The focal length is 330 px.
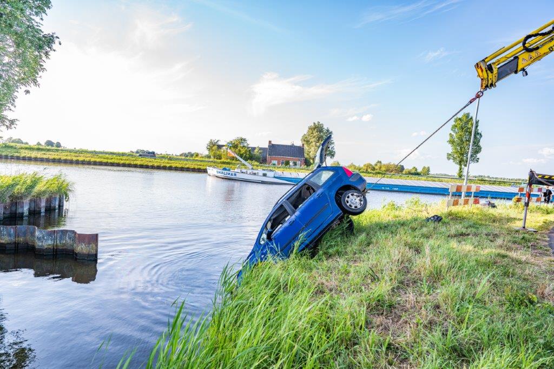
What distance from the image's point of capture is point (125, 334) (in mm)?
4727

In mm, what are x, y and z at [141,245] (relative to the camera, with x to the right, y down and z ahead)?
(-3972, 1776, 9547)

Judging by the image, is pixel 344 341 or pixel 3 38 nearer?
pixel 344 341

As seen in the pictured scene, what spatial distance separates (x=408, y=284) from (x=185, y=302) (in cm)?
369

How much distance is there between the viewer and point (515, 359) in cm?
282

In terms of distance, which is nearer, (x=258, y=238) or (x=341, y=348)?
(x=341, y=348)

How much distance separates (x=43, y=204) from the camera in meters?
14.0

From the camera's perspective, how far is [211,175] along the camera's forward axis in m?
47.1

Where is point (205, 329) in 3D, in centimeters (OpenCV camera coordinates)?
(-82, 165, 371)

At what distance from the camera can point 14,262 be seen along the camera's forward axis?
7633 millimetres

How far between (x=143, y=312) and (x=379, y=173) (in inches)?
2197

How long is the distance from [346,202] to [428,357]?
4.11 meters

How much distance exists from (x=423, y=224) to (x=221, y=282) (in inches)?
233

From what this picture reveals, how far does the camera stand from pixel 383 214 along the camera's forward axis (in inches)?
448

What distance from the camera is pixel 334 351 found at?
10.6ft

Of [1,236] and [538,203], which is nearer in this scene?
[1,236]

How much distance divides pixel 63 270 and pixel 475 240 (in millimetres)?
8934

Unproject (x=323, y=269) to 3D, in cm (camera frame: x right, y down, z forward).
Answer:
(77, 140, 541)

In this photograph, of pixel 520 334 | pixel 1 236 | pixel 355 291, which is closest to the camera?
pixel 520 334

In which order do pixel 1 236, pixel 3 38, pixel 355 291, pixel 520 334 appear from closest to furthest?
pixel 520 334
pixel 355 291
pixel 1 236
pixel 3 38

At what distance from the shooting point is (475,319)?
3.43 meters

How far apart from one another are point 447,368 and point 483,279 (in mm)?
1897

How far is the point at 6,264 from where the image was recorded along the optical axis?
24.6ft
